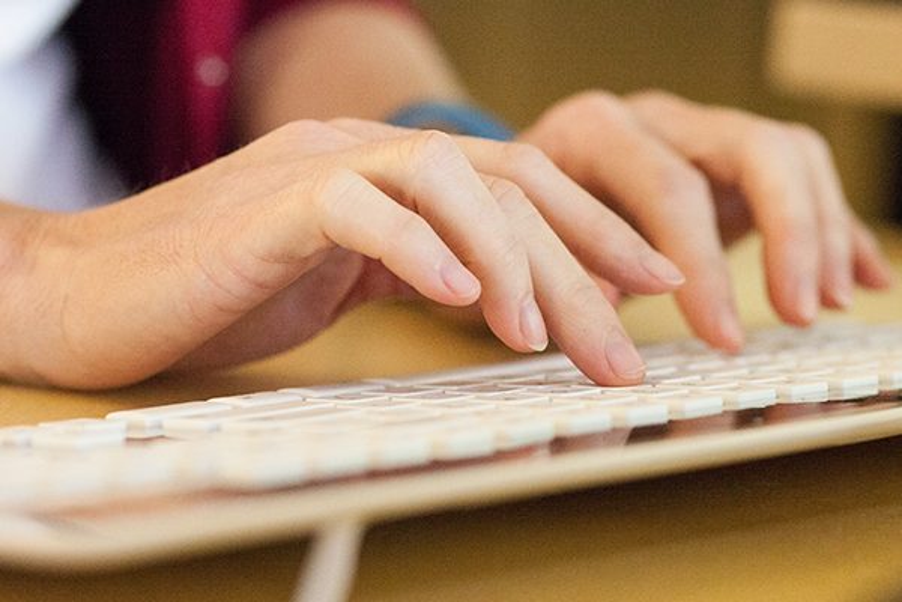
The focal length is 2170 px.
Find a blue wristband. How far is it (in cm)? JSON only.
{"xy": [451, 119], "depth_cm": 80.9}
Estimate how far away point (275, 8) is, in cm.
92.8
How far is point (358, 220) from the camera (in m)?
0.56
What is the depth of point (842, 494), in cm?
55.4
